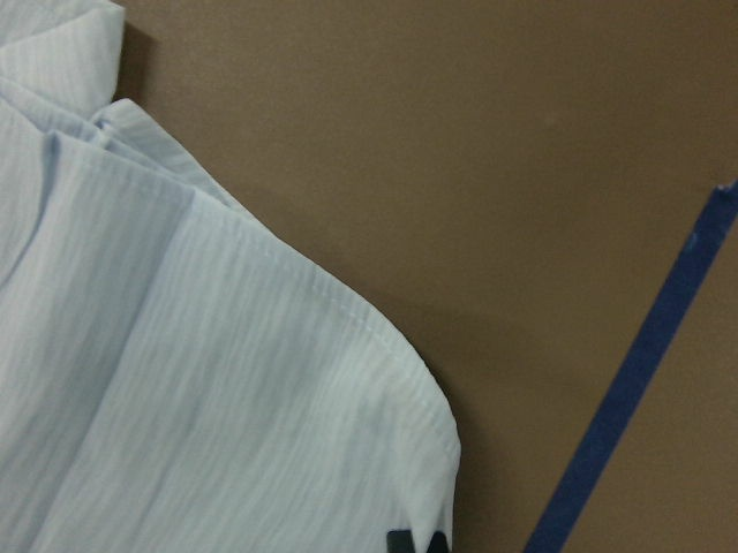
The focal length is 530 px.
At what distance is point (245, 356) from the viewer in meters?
0.177

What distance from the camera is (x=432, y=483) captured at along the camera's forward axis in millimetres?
150

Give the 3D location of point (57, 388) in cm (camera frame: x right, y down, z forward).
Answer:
(-10.6, 3.9, 18.0)

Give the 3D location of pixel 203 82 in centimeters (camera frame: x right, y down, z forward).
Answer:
(-5.8, -6.7, 18.6)

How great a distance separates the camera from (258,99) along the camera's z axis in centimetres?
18.3

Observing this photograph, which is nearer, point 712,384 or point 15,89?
point 712,384

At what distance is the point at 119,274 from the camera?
18.0cm

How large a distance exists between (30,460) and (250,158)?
0.128 metres

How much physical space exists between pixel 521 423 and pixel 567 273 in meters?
0.049

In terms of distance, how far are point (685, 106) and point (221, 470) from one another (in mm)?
189

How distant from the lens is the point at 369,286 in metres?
0.176

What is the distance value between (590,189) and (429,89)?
0.201ft

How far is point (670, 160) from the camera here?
0.545ft

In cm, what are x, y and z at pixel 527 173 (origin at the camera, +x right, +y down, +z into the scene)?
(5.0, -3.3, 17.1)

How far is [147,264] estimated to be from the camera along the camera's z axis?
18.0cm

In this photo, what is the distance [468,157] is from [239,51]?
0.287 ft

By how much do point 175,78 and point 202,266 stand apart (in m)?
0.068

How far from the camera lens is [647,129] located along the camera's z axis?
16.7 centimetres

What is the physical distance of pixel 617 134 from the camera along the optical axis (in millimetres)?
168
